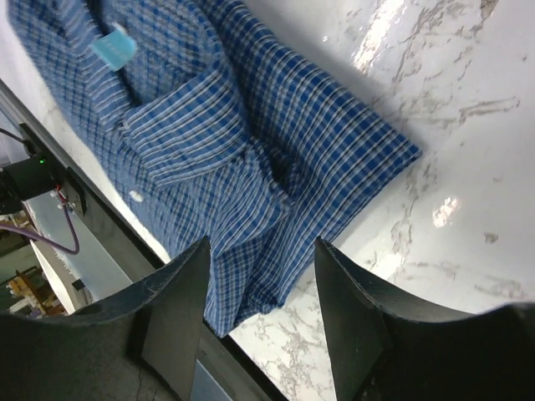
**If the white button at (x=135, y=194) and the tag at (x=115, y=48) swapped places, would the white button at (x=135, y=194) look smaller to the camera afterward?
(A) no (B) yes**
A

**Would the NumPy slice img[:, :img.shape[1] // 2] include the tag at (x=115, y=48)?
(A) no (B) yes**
B

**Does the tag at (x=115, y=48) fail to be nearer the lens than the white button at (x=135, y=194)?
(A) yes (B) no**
B

